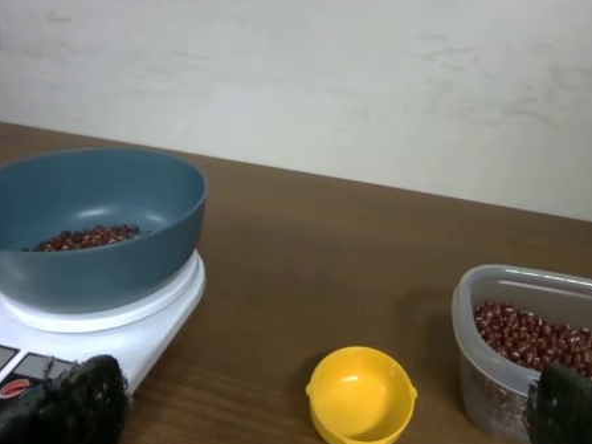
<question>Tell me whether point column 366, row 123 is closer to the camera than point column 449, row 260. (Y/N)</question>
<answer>N</answer>
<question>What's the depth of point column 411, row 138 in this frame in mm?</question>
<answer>approximately 579 millimetres</answer>
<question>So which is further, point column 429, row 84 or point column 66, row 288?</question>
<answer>point column 429, row 84</answer>
